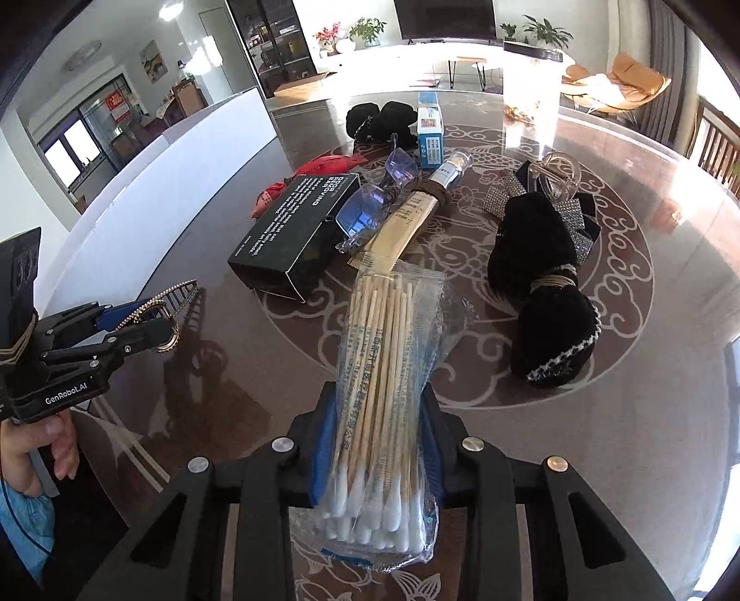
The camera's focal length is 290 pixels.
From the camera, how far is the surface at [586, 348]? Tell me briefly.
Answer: Roughly 94mm from the viewpoint.
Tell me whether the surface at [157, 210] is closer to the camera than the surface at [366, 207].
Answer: no
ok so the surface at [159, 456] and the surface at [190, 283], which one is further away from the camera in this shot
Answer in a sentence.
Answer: The surface at [190, 283] is further.
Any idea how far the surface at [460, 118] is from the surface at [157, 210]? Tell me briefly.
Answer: Around 353mm, point to point.
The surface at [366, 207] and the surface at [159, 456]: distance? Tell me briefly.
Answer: About 209mm apart.
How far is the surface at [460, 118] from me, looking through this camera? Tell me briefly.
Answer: 271mm, roughly.
